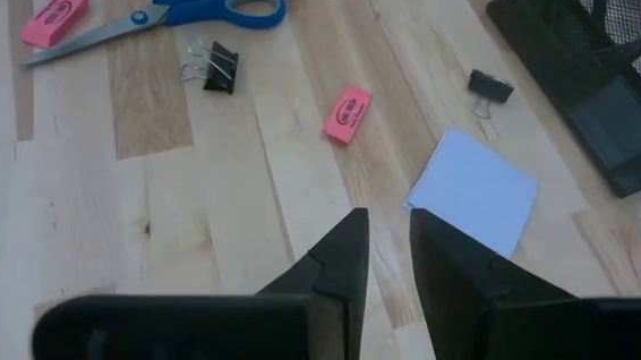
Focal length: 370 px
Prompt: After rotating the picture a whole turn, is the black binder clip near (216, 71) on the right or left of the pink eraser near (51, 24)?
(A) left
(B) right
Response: (B)

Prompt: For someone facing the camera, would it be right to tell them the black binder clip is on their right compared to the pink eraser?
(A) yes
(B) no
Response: (B)

